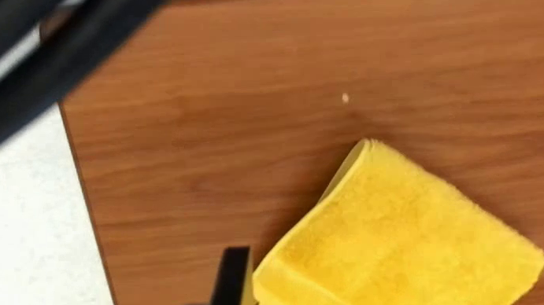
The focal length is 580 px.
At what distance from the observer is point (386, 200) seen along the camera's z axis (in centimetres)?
41.6

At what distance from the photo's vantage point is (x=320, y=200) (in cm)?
41.7

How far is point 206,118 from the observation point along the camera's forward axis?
40.8 cm

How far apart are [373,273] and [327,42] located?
0.584ft

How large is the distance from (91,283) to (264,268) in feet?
3.034

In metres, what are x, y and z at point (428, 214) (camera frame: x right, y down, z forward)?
(0.117, 0.046, 0.421)

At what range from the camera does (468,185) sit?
43.4 cm

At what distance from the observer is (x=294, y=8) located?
0.387 m

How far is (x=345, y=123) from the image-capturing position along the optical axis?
1.356ft

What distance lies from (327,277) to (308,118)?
124 millimetres

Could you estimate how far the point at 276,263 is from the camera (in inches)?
17.10

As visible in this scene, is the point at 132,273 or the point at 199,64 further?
the point at 132,273

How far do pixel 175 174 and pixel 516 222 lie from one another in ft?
0.879

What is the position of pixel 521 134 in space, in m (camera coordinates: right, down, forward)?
(0.186, -0.014, 0.422)

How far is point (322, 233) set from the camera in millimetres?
423

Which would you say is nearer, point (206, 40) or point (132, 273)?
point (206, 40)

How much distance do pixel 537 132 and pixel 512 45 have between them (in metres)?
0.070

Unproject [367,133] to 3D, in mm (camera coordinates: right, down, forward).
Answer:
(69, -14, 417)

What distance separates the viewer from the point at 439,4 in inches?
15.31

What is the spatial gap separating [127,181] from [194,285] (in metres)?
0.099
